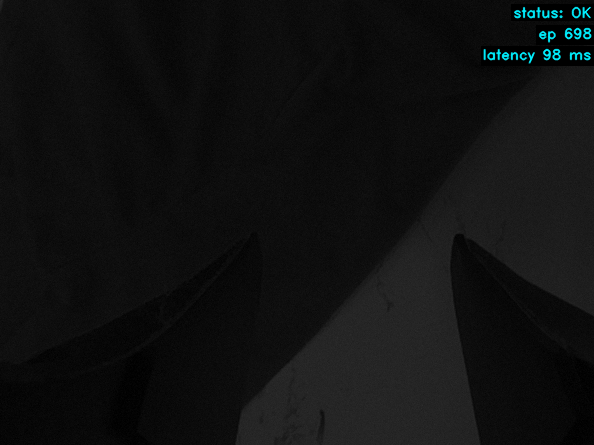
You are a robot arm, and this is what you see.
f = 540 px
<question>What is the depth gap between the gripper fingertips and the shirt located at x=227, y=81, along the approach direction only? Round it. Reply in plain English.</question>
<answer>Around 9 cm to go.</answer>
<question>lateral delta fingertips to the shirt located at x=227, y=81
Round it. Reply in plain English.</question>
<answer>5 cm left or so.</answer>
